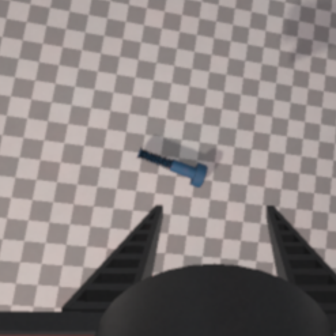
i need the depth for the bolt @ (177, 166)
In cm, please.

21.5 cm

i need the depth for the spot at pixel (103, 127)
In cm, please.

22.3 cm

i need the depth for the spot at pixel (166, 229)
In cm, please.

23.0 cm

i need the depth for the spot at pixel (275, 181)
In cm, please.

23.0 cm

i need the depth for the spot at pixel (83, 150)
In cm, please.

22.3 cm

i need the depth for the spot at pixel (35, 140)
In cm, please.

22.2 cm

